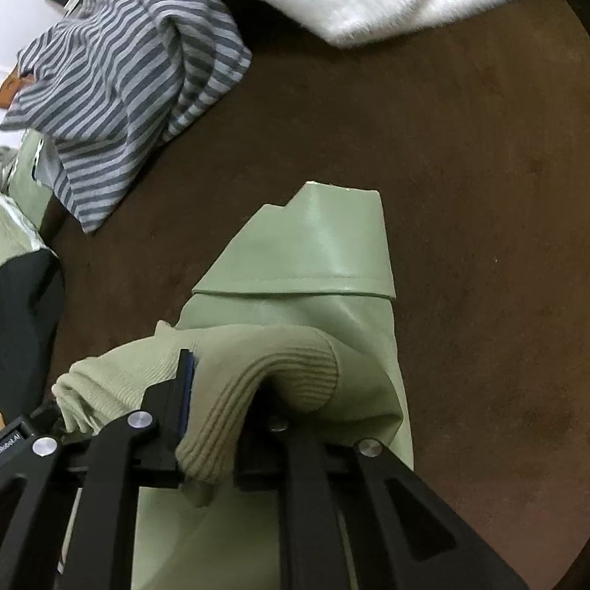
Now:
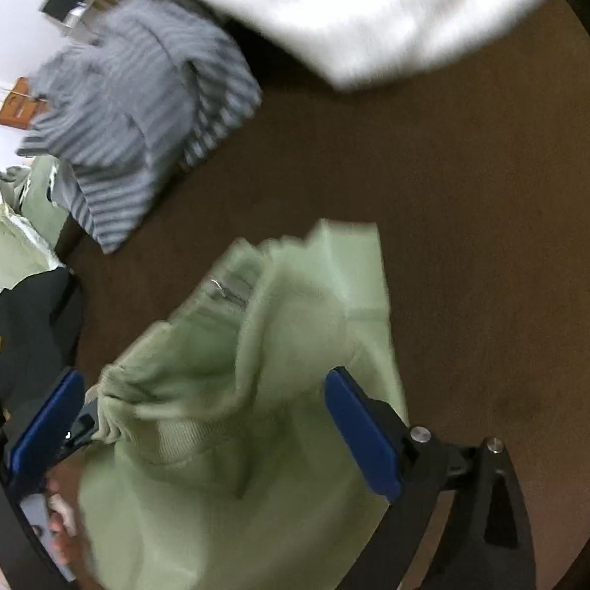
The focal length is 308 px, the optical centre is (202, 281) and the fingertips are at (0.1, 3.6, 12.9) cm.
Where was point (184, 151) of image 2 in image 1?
[167, 121]
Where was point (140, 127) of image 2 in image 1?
[121, 96]
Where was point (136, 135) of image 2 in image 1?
[118, 106]
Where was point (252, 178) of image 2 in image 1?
[237, 145]
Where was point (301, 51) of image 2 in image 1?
[293, 8]
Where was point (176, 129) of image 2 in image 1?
[158, 97]
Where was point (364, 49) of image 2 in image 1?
[363, 4]
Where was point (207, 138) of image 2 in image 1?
[192, 105]
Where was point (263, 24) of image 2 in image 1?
out of view
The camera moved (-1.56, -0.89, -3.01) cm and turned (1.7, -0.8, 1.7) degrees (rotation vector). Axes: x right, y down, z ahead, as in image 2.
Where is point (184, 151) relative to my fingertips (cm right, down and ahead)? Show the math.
Match in image 1: (167, 121)
Lens distortion: too large to triangulate
Estimated depth ≈ 29.9 cm
Right of the camera ≈ -1.8 cm
Down from the camera ≈ -13.5 cm
From the fingertips = (right, down, depth) - fingertips = (-1.8, -13.5, 29.9) - (0.1, 3.6, 12.9) = (-1.9, -17.1, 17.0) cm
Is that point where the fingertips would close? no
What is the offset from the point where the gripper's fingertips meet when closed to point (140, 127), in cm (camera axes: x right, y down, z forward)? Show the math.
Match in image 1: (121, 96)
Lens distortion: too large to triangulate
Estimated depth ≈ 27.9 cm
Right of the camera ≈ -6.2 cm
Down from the camera ≈ -15.6 cm
From the fingertips = (right, down, depth) - fingertips = (-6.2, -15.6, 27.9) - (0.1, 3.6, 12.9) = (-6.3, -19.2, 15.0) cm
Is that point where the fingertips would close? no
